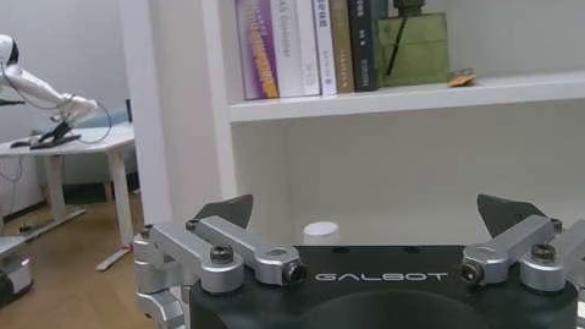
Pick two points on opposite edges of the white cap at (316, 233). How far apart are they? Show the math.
Physical size ≈ 4.0 cm
Edge pixels: (302, 233), (338, 233)
Apparent size = 338 − 302 = 36 px
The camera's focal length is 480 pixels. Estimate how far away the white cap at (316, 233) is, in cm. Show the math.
Distance = focal length × physical size / apparent size = 480 × 4.0 / 36 = 53.3 cm
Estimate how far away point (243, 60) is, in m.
0.588
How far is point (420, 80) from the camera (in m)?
0.619
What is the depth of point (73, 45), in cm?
461.1
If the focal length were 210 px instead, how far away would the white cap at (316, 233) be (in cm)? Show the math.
Distance = focal length × physical size / apparent size = 210 × 4.0 / 36 = 23.3 cm
